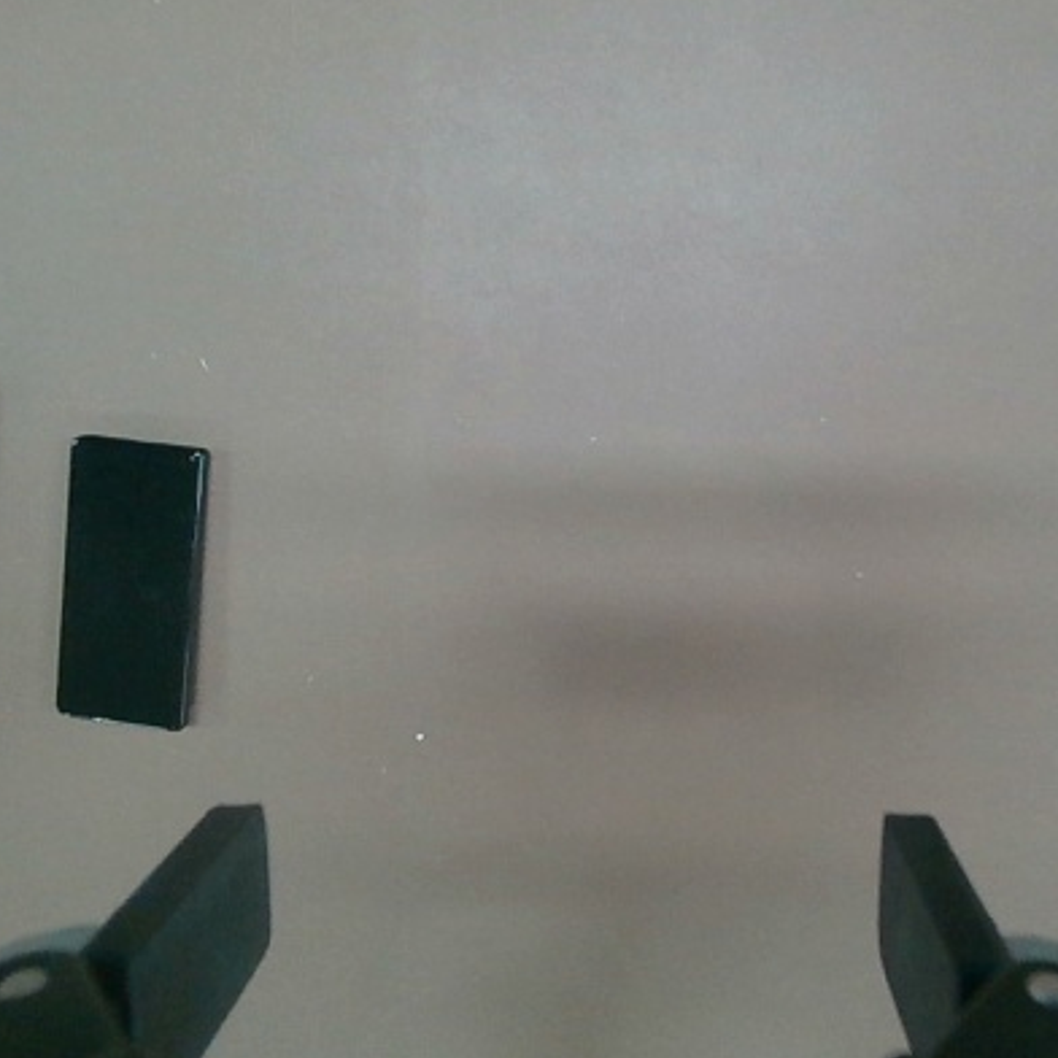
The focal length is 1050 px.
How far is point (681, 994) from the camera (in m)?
0.60
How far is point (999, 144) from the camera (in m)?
0.53
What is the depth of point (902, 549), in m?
0.56
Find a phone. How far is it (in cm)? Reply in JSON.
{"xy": [136, 495], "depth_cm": 56.1}
